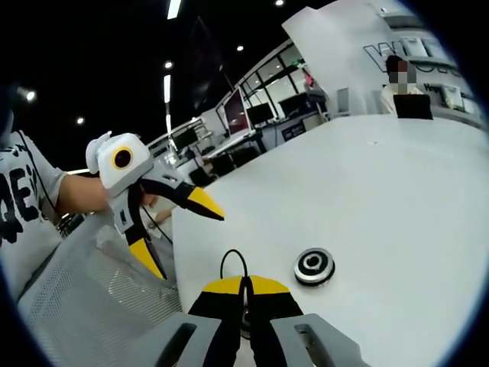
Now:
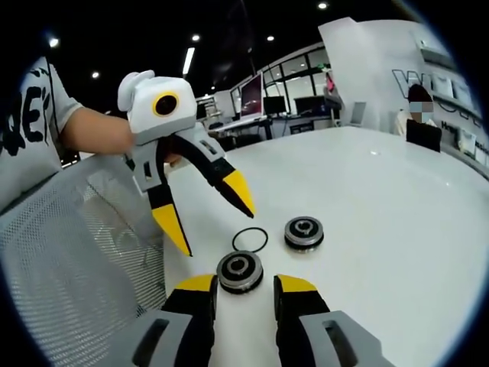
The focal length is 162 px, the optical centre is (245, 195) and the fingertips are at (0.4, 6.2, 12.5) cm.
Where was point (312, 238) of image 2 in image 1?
[324, 273]
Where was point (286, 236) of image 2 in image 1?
[297, 275]
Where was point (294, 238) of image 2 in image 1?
[305, 277]
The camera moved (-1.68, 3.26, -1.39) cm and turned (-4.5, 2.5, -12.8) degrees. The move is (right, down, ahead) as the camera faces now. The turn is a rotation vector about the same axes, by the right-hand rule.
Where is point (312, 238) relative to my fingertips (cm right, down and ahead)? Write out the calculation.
In image 1: (324, 273)
Lens distortion: too large to triangulate
Depth by eye ≈ 14.7 cm
Right of the camera ≈ 6.7 cm
Down from the camera ≈ 4.3 cm
From the fingertips = (right, down, depth) - fingertips = (6.7, 4.3, 14.7) - (0.4, 6.2, 12.5) = (6.3, -1.9, 2.2) cm
Would closing now pinch that exact spot? no
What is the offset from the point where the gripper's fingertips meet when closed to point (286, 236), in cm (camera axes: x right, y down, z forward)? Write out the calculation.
In image 1: (297, 275)
Lens distortion: too large to triangulate
Depth by eye ≈ 16.2 cm
Right of the camera ≈ 4.3 cm
Down from the camera ≈ 4.3 cm
From the fingertips = (right, down, depth) - fingertips = (4.3, 4.3, 16.2) - (0.4, 6.2, 12.5) = (3.9, -1.9, 3.7) cm
Would closing now pinch that exact spot? no
